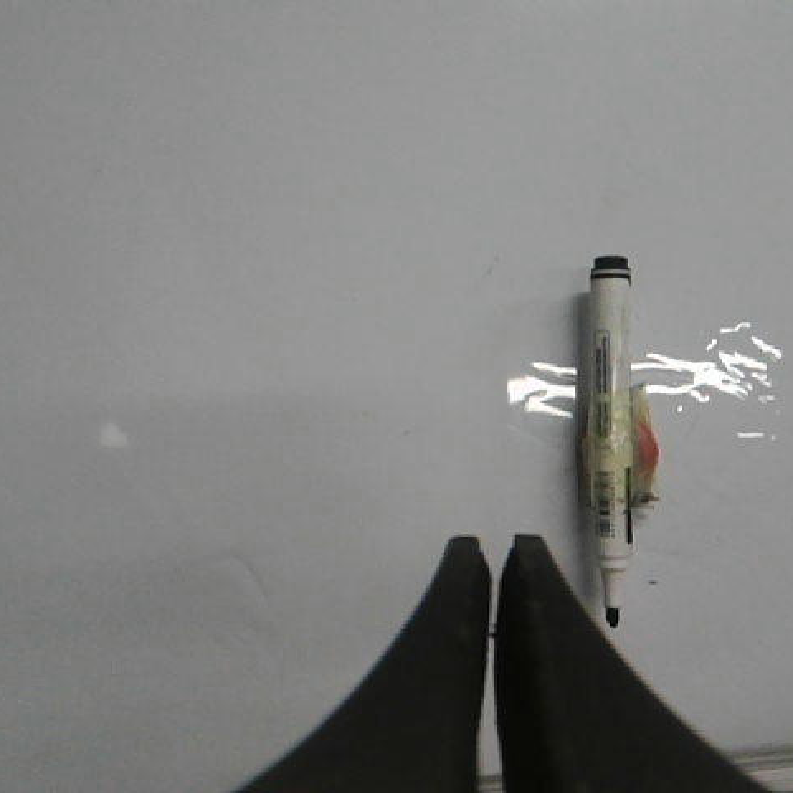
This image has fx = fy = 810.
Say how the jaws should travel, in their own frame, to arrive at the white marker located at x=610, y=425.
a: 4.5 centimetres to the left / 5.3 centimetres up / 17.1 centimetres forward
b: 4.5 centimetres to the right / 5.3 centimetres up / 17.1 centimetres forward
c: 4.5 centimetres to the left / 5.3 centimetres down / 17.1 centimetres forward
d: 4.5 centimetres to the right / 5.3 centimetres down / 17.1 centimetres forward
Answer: d
